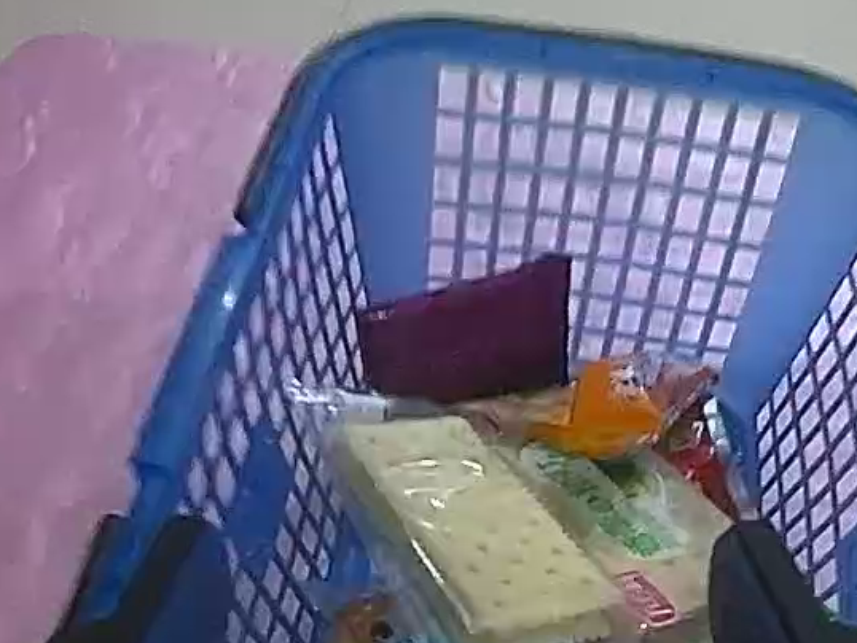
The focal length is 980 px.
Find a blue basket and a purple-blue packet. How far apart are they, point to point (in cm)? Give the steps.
Blue basket: at (744, 218), depth ≈ 30.6 cm
Purple-blue packet: at (496, 333), depth ≈ 32.1 cm
Difference across the image ≈ 8.8 cm
Depth difference = 32.1 - 30.6 = 1.5 cm
Total distance = sqrt(difference across the image^2 + depth difference^2) = sqrt(8.8^2 + 1.5^2) = 8.9 cm
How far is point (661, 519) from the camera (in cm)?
26.7
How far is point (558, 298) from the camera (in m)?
0.328
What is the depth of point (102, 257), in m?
0.387
